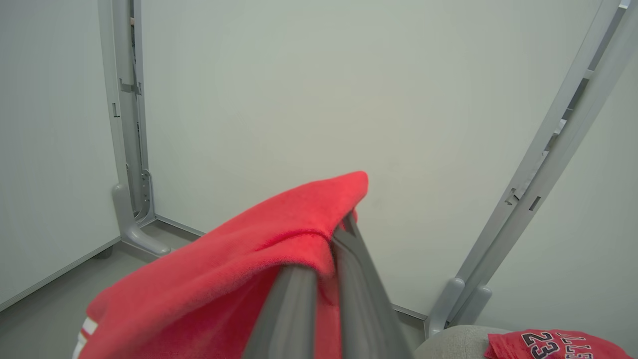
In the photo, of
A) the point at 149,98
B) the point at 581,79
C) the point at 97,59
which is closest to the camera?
the point at 581,79

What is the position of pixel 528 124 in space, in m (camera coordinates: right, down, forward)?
(0.403, -0.142, 0.456)

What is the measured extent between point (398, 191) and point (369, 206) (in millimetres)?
78

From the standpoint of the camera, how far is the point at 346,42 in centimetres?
48.6

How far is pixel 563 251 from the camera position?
49.7 centimetres

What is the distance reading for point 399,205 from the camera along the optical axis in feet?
1.904

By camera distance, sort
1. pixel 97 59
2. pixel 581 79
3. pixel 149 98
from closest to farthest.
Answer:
pixel 581 79, pixel 97 59, pixel 149 98

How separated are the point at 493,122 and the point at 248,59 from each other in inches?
21.06

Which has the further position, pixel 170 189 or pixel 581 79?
pixel 170 189

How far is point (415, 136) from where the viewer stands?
519 millimetres

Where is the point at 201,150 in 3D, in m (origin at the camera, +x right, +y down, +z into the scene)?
(-0.321, -0.131, 0.666)

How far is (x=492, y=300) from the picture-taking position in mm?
569

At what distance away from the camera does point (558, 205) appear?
1.559ft

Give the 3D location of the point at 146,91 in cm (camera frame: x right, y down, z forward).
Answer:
(-45.9, -28.3, 63.8)

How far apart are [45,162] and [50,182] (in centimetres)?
4.2

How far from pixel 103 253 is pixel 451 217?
93.4 centimetres

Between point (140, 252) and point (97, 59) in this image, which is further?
point (140, 252)

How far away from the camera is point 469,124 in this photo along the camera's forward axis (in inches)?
19.05

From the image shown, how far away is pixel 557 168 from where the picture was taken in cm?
45.8

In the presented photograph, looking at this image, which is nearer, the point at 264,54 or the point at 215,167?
the point at 264,54

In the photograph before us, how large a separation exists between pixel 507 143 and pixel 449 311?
0.421m

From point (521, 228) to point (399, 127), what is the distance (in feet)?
1.121

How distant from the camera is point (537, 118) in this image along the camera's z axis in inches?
17.59
